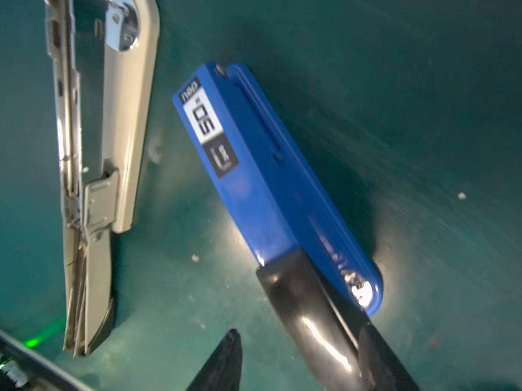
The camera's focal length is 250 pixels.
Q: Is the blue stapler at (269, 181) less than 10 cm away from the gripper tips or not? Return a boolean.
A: True
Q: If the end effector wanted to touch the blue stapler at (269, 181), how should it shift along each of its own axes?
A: Left 1.0 cm, up 4.8 cm and forward 3.3 cm
